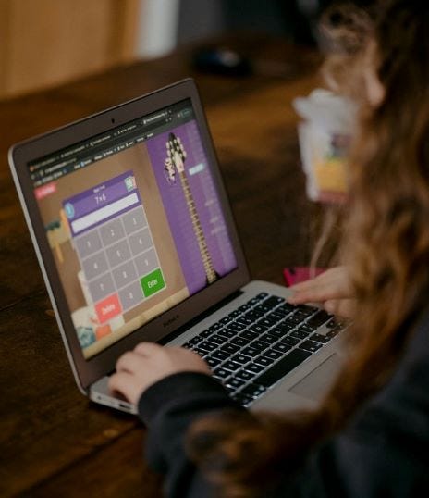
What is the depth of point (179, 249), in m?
1.50
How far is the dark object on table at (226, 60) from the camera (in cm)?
243.2
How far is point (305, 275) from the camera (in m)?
1.68
